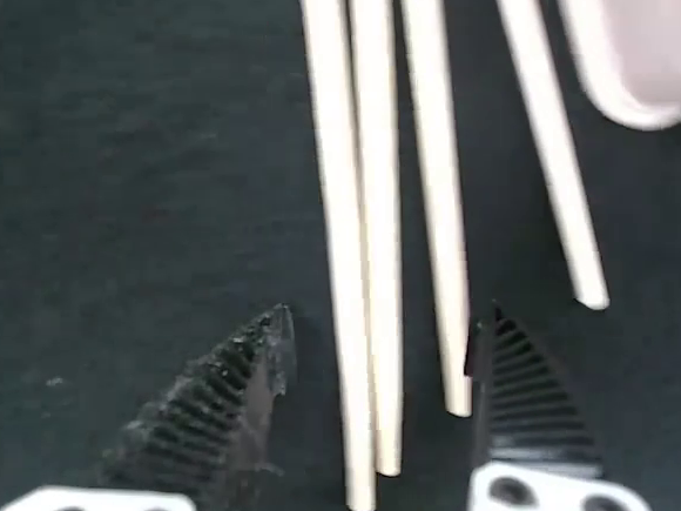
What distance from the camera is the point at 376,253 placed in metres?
0.127

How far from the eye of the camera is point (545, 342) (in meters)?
0.146

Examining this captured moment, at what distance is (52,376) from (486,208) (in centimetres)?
10.7

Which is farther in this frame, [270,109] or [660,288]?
[660,288]

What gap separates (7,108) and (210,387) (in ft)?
0.219

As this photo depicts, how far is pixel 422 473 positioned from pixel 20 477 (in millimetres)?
98

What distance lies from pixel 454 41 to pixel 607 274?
0.074m

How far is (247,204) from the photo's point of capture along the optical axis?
0.118 meters

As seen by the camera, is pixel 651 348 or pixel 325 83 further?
pixel 651 348

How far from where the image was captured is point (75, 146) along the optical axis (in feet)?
0.352

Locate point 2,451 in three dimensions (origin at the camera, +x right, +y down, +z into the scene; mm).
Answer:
(-75, 43, 117)

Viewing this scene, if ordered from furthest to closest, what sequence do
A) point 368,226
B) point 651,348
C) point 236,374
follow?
point 651,348, point 368,226, point 236,374

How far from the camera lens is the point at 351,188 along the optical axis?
12.1cm

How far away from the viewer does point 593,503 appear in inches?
2.88

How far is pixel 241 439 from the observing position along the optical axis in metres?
0.093

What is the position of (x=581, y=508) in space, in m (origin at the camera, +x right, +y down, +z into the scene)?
(0.032, 0.034, 0.072)

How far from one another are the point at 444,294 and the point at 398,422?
0.119ft

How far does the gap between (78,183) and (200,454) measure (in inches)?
2.39

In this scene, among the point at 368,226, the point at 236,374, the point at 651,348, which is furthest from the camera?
the point at 651,348

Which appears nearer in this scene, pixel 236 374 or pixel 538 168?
pixel 236 374

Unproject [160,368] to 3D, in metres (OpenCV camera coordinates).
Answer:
(-0.041, 0.026, 0.122)

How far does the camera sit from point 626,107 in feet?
0.430

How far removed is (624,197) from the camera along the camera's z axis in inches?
5.53
